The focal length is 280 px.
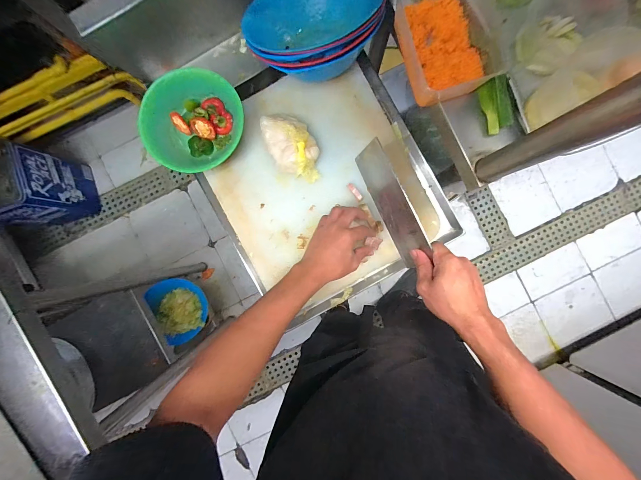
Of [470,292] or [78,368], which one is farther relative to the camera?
[78,368]

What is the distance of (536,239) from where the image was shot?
49.43 inches

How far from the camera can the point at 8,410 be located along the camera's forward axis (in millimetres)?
417

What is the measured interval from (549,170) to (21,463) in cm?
177.9

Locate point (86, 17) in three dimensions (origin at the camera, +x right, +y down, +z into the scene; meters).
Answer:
(-0.335, -0.319, 0.406)

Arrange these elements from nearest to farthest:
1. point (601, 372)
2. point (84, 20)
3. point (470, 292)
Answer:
point (470, 292)
point (84, 20)
point (601, 372)

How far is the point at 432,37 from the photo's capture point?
1.412 feet

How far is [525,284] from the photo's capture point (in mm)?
1263

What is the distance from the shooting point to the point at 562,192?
4.105ft

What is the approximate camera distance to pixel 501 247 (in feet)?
4.17

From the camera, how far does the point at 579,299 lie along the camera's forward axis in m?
1.25

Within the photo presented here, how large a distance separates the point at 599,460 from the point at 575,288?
4.312 feet

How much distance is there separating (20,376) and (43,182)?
0.89 m

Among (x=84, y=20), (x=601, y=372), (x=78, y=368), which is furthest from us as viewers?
(x=601, y=372)

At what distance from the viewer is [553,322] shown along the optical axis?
1.25 metres

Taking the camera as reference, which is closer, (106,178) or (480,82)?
(480,82)

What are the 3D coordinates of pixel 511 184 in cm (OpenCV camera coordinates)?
(84.7, -24.6, 125.8)

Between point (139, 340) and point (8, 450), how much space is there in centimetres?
39.6

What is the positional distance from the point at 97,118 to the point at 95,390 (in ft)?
3.55

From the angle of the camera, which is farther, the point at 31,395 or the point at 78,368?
the point at 78,368

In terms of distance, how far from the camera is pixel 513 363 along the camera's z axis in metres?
0.31

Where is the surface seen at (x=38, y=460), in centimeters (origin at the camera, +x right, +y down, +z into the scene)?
(-42.3, 33.2, 42.7)

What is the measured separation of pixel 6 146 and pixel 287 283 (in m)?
1.15
